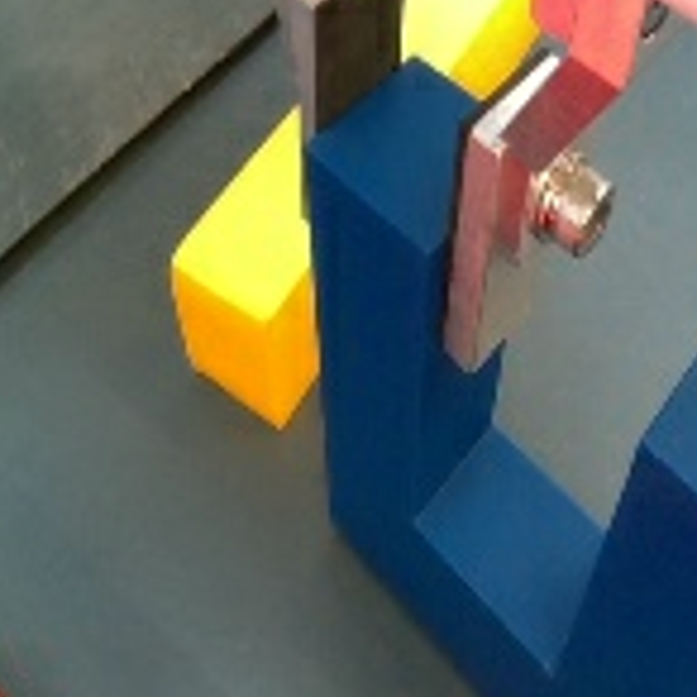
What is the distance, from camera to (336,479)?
0.195m

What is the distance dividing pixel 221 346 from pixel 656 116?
19.5 centimetres

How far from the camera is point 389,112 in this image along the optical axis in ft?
0.464

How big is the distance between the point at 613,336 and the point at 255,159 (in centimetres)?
12.5

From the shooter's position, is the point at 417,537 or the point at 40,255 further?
the point at 40,255

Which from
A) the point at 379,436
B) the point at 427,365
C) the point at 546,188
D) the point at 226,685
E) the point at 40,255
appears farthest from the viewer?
the point at 40,255

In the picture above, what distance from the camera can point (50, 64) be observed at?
0.929 ft

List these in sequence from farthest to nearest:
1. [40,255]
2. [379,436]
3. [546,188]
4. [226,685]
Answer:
[40,255] > [226,685] > [379,436] > [546,188]

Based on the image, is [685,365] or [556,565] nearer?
[556,565]

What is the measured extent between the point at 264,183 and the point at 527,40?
153 millimetres

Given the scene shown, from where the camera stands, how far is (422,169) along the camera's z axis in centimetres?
13.3

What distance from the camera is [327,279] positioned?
0.498ft

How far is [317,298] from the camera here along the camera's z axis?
6.27 inches

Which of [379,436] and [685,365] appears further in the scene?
[685,365]

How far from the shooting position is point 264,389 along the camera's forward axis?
0.737ft

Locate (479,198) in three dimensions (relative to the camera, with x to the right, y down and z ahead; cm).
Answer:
(2.0, -1.7, 11.4)

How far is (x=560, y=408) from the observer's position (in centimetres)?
23.3

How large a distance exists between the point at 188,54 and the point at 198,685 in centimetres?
20.3

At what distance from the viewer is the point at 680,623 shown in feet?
0.376

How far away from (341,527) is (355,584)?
13 mm

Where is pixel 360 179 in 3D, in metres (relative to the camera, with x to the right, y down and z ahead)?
(0.002, -0.022, 0.133)

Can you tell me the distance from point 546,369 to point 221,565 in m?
0.112

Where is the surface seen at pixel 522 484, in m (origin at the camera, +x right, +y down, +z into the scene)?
(0.042, 0.025, 0.179)
